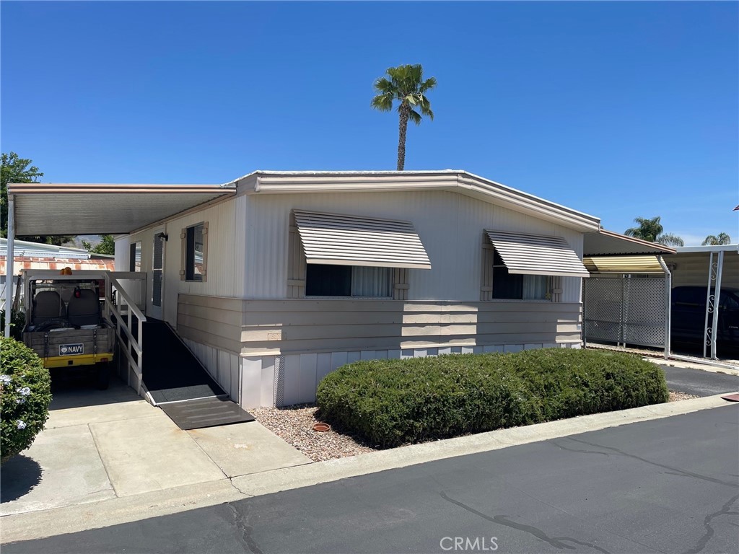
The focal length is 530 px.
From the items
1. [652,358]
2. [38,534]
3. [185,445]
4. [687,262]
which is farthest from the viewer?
[687,262]

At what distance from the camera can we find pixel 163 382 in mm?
8070

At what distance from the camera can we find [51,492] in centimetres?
459

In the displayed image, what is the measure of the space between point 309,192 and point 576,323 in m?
6.80

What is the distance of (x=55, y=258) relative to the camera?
17.5 m

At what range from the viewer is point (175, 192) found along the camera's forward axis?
7.27m

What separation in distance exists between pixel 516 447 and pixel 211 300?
5.02 m

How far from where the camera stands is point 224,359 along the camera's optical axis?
26.2 ft

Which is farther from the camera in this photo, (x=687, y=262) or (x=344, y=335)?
(x=687, y=262)

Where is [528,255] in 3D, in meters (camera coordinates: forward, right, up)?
(9.98, 2.97, 0.40)

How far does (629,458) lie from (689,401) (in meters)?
3.83

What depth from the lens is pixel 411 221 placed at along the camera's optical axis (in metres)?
8.99

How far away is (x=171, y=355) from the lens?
29.5ft

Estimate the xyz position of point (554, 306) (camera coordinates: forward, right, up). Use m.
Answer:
(10.98, 3.80, -0.61)

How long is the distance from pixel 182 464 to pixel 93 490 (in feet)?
2.81

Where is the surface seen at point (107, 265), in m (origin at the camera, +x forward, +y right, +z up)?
(17.80, -8.70, 0.37)

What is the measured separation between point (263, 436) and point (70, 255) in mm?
17480

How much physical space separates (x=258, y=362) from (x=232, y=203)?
2370 mm

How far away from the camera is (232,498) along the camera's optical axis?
181 inches

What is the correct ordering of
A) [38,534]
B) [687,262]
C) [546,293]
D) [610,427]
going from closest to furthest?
[38,534] < [610,427] < [546,293] < [687,262]

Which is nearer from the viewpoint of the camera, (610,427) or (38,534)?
(38,534)

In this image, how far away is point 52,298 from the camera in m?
8.56

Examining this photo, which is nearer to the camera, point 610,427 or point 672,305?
point 610,427
